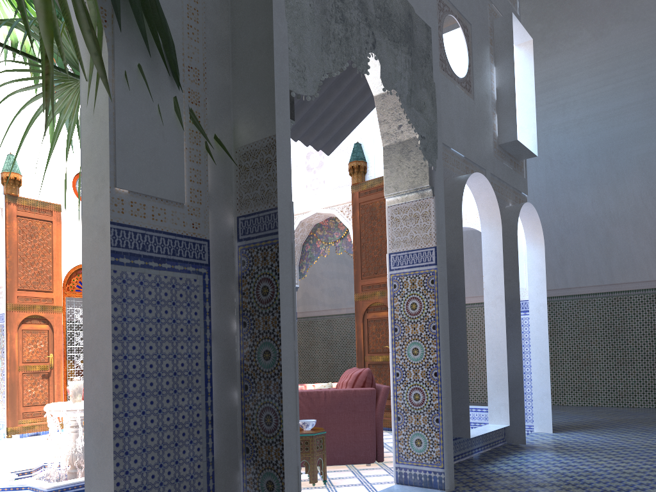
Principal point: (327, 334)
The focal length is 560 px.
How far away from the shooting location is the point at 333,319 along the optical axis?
8.93m

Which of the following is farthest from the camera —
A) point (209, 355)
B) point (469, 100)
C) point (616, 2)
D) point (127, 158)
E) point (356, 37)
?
point (616, 2)

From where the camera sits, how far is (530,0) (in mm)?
7070

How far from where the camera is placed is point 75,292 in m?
6.41

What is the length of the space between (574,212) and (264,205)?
577 cm

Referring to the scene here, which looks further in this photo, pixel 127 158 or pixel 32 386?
pixel 32 386

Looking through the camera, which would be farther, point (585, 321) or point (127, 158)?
point (585, 321)

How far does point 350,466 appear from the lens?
3.88 meters

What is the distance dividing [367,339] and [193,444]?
12.8ft

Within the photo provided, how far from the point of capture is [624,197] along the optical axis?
639cm

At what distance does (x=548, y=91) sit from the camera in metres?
6.93

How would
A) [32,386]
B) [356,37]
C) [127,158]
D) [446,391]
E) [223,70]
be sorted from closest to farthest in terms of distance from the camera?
[127,158] < [223,70] < [356,37] < [446,391] < [32,386]

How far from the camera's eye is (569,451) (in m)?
3.73

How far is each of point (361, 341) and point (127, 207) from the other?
13.5ft

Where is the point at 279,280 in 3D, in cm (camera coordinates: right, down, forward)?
(-17, -19, 196)

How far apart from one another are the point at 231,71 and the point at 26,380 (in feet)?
16.1

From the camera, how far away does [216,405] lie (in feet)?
6.55

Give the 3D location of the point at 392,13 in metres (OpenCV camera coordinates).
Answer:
(0.29, -1.44, 2.51)

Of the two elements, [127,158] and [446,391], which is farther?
[446,391]

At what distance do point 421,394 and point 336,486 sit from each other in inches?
34.2

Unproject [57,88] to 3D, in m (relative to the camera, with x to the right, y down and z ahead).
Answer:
(-1.06, -0.96, 2.19)

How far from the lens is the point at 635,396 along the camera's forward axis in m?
6.30

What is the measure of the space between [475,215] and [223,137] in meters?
3.47
